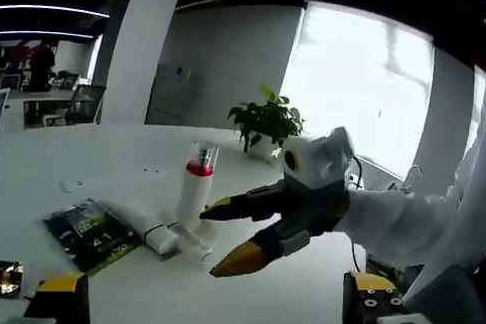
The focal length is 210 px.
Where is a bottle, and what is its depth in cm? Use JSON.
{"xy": [199, 169], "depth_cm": 33.4}
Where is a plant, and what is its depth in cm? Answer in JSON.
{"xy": [273, 120], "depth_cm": 95.9}
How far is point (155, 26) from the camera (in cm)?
226.8
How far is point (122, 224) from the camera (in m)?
0.339
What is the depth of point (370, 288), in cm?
7.5
